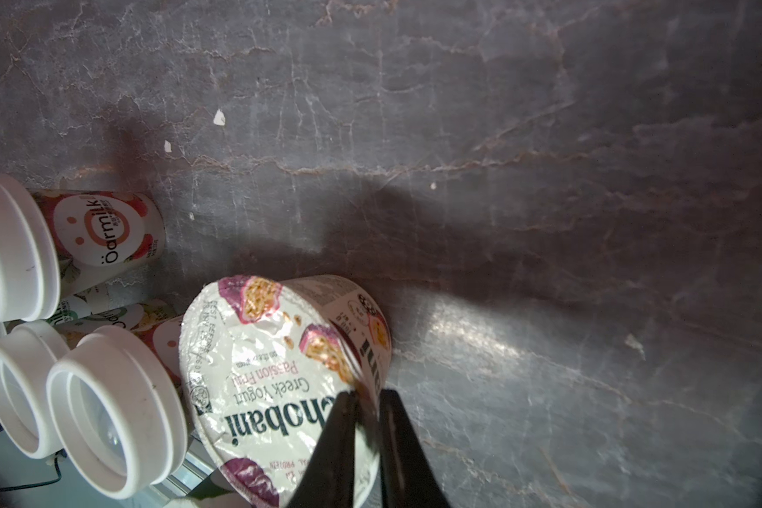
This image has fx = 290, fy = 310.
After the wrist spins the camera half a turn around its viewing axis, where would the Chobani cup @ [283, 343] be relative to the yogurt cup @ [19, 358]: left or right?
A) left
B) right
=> A)
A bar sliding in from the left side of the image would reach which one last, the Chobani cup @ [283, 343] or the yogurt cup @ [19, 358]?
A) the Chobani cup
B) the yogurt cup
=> A)
